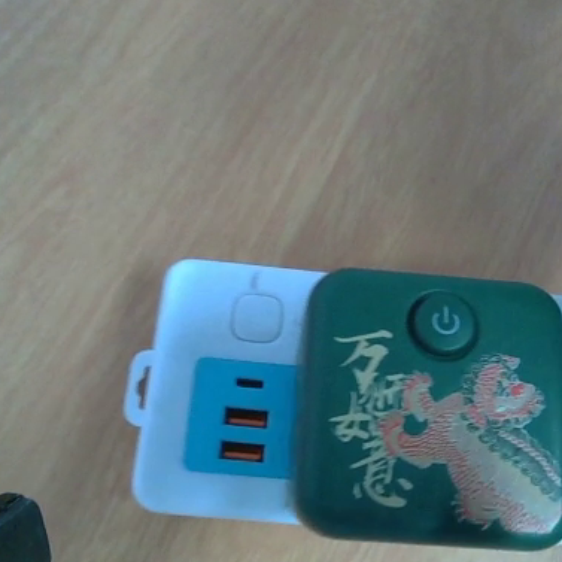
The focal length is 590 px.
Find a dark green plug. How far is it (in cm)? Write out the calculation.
Location: (433, 436)
Edge pixels: (429, 543), (446, 277)
Size in pixels = √((446 − 429)² + (543 − 277)²) = 267 px
Actual size ≈ 5.5 cm
Depth = focal length × actual size / size in pixels = 590 × 5.5 / 267 = 12.2 cm
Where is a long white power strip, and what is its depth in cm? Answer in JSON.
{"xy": [230, 313], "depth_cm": 18.2}
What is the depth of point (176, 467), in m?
0.168
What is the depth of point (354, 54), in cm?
25.2
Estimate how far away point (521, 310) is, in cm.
12.5
